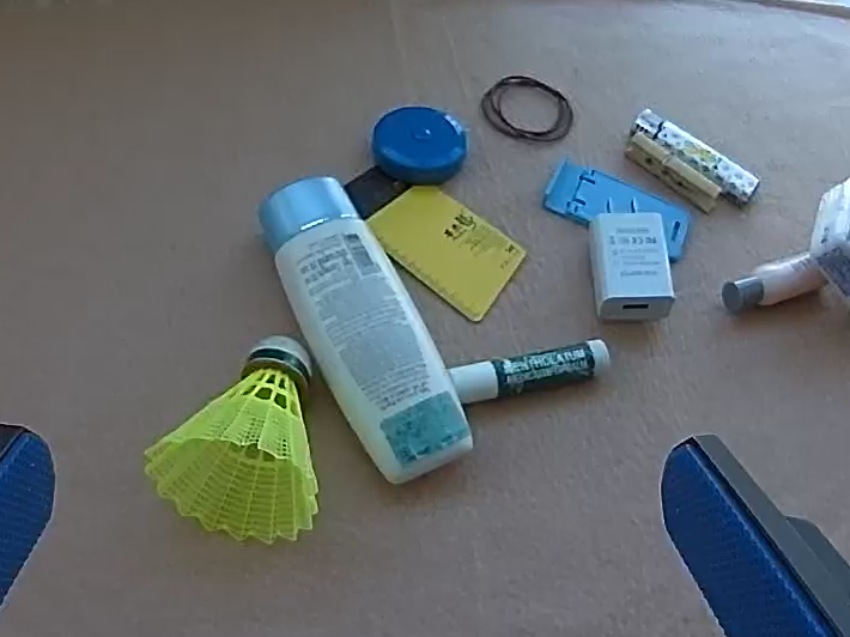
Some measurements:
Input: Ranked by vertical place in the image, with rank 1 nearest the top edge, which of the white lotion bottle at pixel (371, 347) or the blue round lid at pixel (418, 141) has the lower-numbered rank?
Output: The blue round lid
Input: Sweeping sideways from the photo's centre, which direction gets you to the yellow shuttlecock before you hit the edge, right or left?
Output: Left
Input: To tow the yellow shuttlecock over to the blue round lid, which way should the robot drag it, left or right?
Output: Right
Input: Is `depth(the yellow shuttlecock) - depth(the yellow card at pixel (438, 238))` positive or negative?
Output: Negative
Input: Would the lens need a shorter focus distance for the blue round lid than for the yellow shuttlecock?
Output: No
